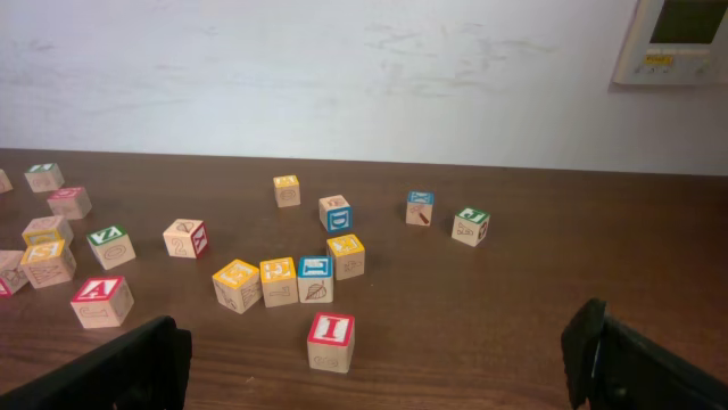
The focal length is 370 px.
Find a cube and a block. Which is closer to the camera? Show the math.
Cube: at (236, 280), depth ≈ 32.0 cm
Block: at (332, 328), depth ≈ 27.7 cm
Comparison: 27.7 < 32.0
Closer: block
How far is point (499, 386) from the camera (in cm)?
26.8
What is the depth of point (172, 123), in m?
0.620
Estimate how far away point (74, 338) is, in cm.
30.1
